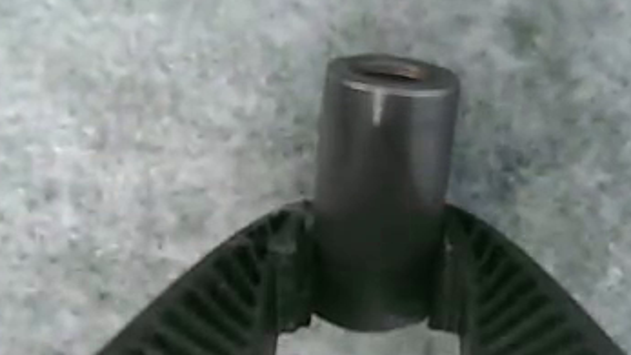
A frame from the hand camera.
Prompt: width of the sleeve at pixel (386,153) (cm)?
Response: 1.8 cm

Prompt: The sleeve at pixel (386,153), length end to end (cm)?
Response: 3.9 cm

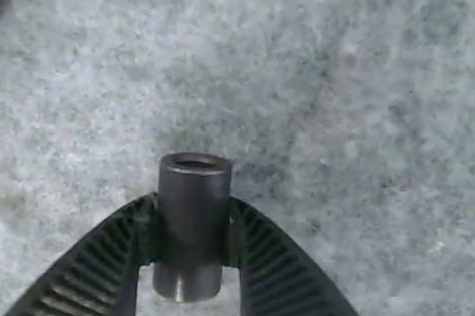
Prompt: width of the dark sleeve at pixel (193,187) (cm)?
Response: 1.6 cm

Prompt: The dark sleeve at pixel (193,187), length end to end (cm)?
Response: 3.8 cm

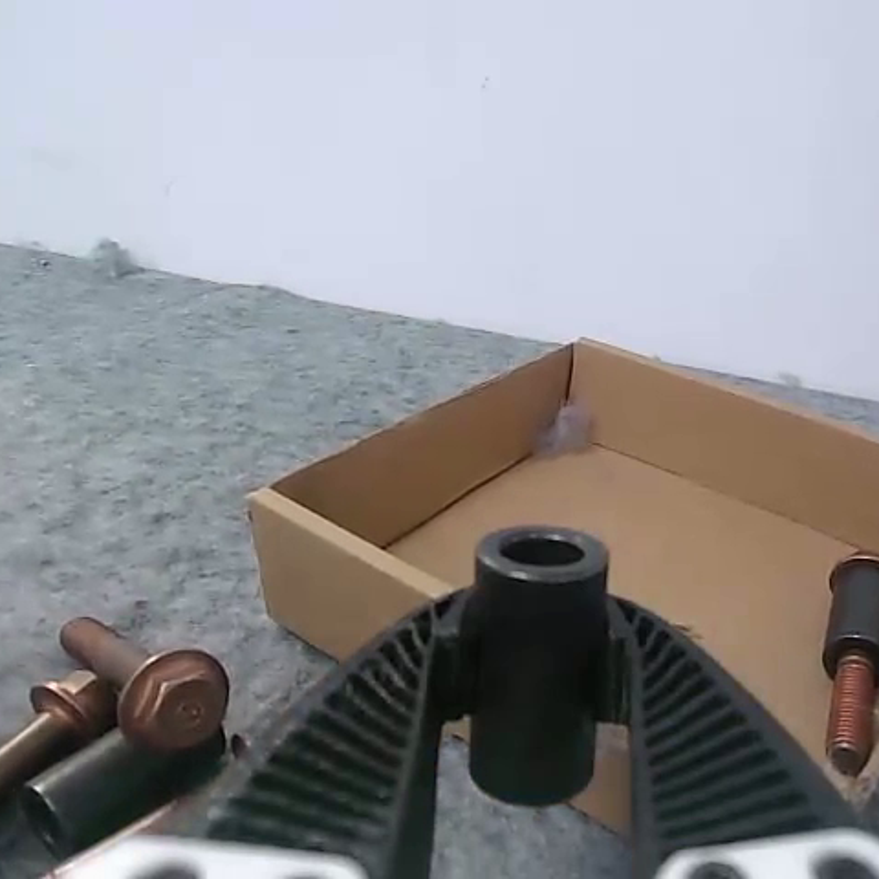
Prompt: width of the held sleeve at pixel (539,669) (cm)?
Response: 1.8 cm

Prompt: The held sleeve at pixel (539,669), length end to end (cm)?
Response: 3.9 cm

